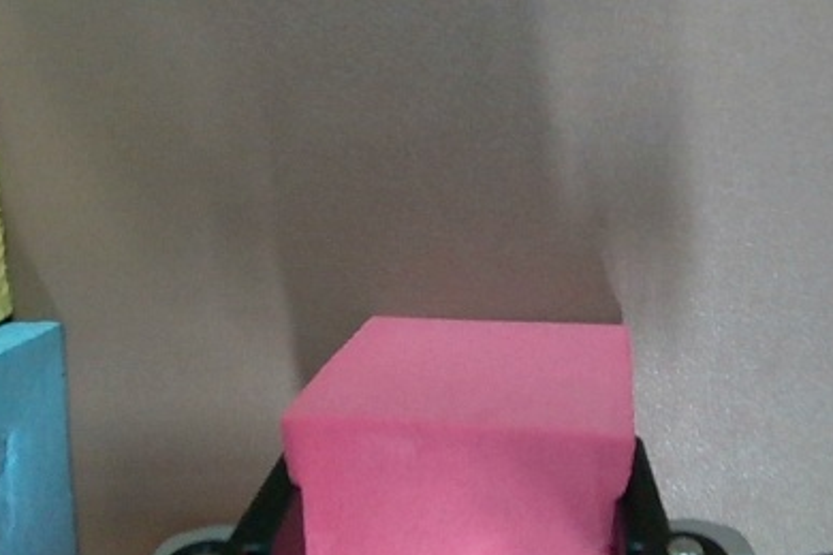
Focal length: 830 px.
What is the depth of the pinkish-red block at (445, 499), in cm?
13.8
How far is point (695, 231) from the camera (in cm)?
18.9
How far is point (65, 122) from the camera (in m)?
0.19
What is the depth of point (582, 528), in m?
0.13
